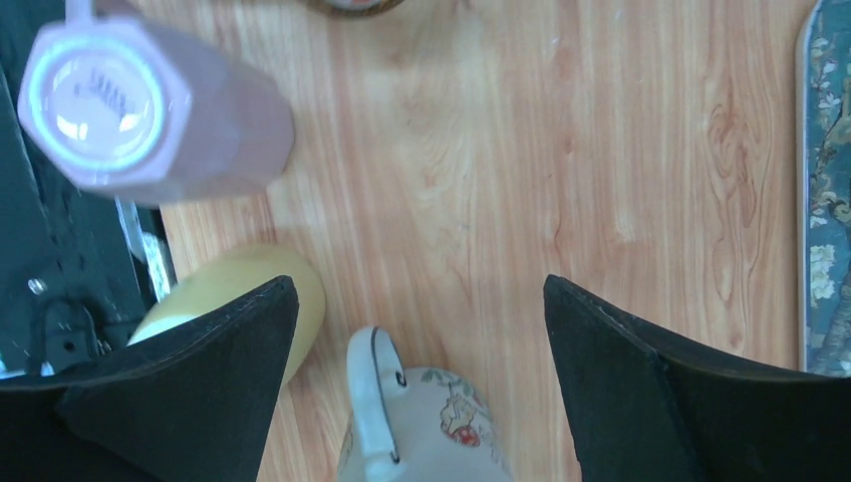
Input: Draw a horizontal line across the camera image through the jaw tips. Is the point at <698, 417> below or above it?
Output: In the camera image, the point at <698, 417> is below the jaw tips.
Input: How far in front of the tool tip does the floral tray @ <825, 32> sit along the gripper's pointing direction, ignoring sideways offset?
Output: 18cm from the fingertips.
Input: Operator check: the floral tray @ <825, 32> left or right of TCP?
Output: Right, no doubt.
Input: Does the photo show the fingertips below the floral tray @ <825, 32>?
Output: Yes.
